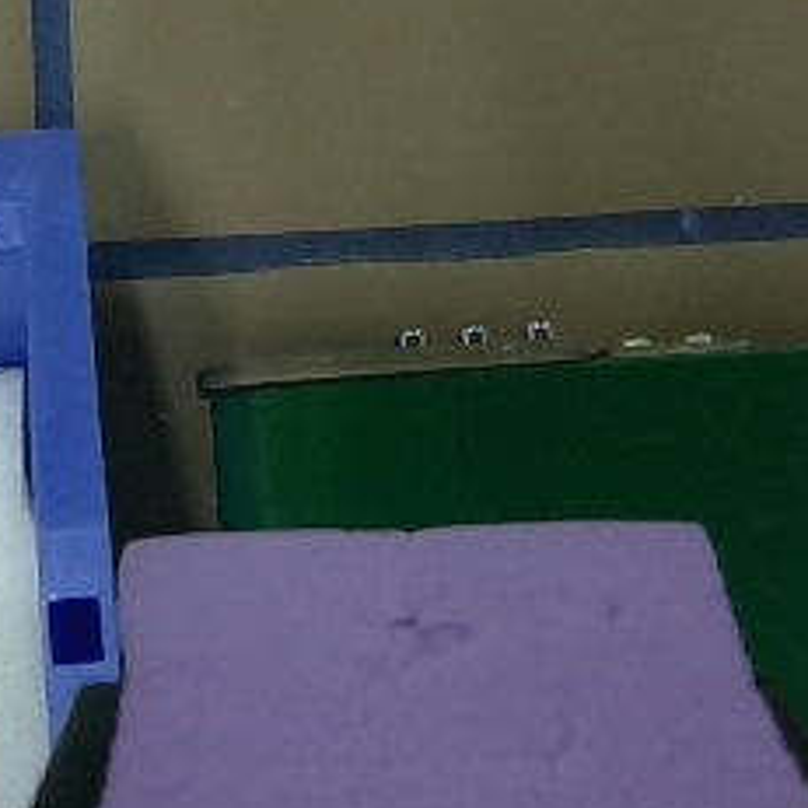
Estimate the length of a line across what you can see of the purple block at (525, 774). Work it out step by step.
Actual span ≈ 5.3 cm
Opposite edges: (110, 774), (799, 774)
Span in the image = 799 − 110 = 689 px
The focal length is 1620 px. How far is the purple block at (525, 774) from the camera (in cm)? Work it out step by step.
Depth = focal length × actual span / span in the image = 1620 × 5.3 / 689 = 12.5 cm
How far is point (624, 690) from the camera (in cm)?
13.0
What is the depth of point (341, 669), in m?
0.13
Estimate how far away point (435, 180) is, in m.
0.41
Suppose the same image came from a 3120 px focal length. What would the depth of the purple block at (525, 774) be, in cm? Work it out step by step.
Depth = focal length × actual span / span in the image = 3120 × 5.3 / 689 = 24.0 cm
